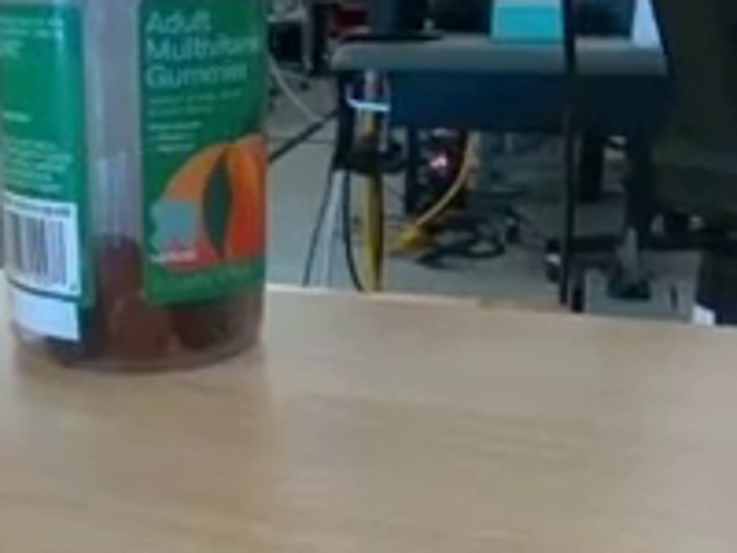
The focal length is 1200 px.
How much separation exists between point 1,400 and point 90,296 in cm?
3.1

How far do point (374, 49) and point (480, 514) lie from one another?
2.756ft

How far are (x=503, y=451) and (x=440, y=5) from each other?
88.4 cm

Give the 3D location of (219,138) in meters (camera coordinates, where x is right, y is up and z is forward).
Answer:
(-0.033, 0.030, 0.264)

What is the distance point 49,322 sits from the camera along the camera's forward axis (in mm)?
270

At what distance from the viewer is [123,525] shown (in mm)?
196

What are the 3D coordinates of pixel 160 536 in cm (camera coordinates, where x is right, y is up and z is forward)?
(-3.5, -4.3, 19.4)

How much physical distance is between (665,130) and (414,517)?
0.476m

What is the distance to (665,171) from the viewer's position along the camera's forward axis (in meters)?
0.659

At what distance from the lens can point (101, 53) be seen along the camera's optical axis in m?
0.250

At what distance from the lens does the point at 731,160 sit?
0.633 meters

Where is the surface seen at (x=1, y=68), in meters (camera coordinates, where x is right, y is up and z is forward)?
(-0.081, 0.046, 0.262)

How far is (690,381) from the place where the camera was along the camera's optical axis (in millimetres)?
278

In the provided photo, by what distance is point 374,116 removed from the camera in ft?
3.468

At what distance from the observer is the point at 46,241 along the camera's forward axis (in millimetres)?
266

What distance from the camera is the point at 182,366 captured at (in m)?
0.273

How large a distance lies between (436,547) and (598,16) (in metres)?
0.895

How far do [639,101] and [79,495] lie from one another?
0.781 metres
